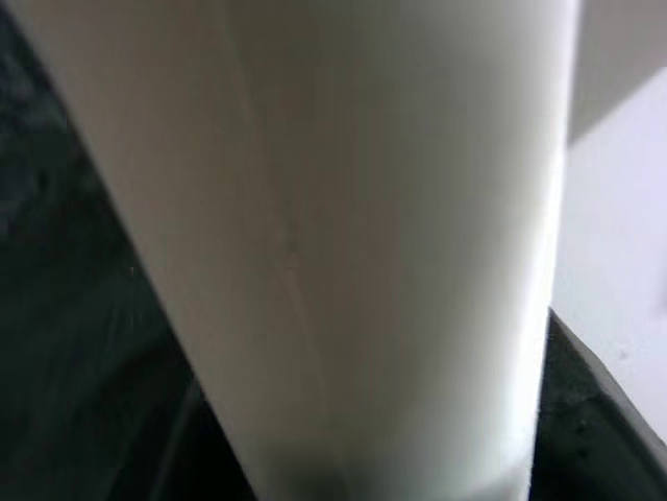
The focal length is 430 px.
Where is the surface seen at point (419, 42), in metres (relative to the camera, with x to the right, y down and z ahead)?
(0.009, -0.022, 0.046)

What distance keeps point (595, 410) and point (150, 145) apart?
0.069 metres

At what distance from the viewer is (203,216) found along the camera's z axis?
52 millimetres

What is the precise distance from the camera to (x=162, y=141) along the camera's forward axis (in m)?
0.052

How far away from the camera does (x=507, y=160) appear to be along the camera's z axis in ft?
0.210

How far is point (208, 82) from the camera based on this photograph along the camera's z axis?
46 millimetres

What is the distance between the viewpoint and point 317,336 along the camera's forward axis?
53 mm

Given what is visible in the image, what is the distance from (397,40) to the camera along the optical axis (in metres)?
0.045

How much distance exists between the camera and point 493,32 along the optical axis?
6.1 centimetres

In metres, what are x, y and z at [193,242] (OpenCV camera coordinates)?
(-0.019, -0.001, 0.055)

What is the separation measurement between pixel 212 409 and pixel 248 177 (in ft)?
0.116

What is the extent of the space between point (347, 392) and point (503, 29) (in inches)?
2.63

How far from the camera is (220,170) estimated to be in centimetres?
5.0

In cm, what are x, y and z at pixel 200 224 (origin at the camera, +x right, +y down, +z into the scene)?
(-1.7, -0.3, 5.3)

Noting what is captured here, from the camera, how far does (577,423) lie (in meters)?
0.058

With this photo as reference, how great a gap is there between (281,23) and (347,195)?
0.019 meters

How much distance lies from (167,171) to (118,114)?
0.035 feet
